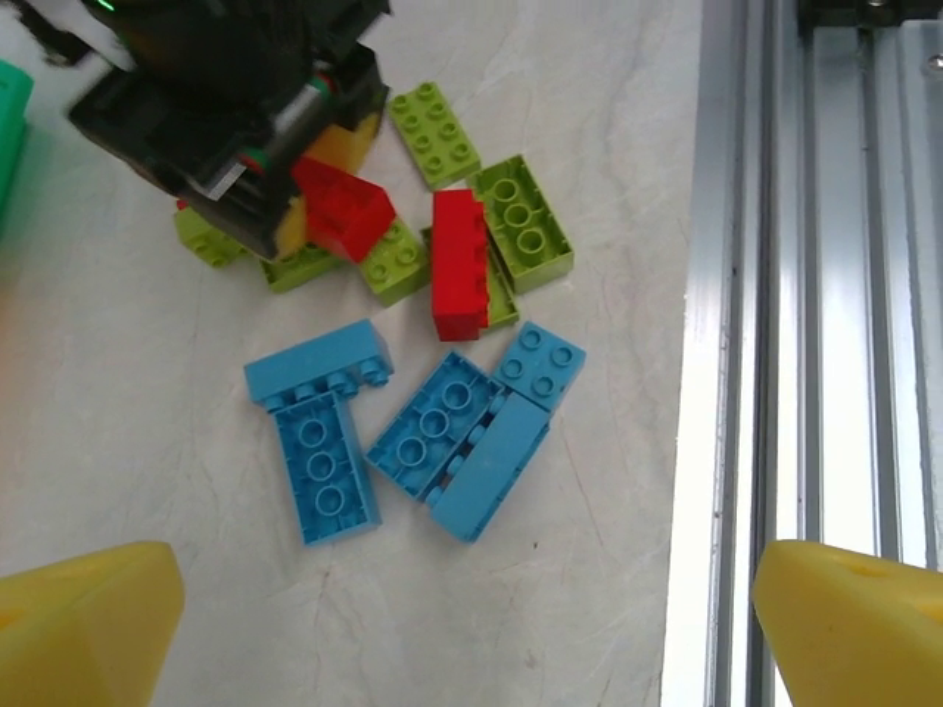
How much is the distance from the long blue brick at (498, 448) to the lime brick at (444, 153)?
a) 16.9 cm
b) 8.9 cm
a
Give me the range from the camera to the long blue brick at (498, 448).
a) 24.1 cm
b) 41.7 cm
a
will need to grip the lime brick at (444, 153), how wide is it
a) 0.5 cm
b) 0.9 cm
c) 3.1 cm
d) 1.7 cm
c
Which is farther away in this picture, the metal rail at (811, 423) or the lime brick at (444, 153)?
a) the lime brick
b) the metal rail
a
